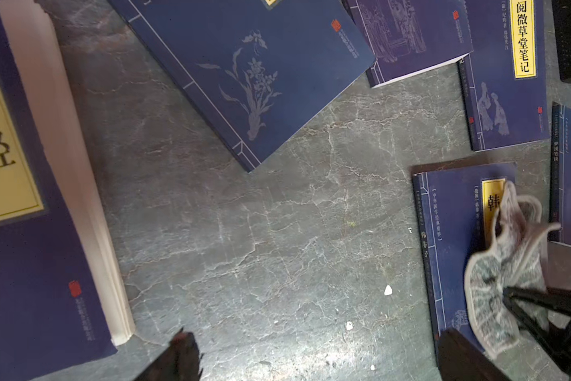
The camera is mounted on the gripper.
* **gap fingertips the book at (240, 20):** 20.5 cm
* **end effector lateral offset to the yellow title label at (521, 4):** right by 25.1 cm
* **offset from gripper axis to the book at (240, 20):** left by 5.8 cm; up by 10.2 cm
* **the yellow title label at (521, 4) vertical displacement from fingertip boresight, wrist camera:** up by 13.0 cm
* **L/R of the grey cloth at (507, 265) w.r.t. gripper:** right
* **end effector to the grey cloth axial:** 15.2 cm
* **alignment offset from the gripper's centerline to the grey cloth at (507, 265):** right by 19.4 cm; down by 10.1 cm
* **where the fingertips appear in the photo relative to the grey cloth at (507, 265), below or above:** below
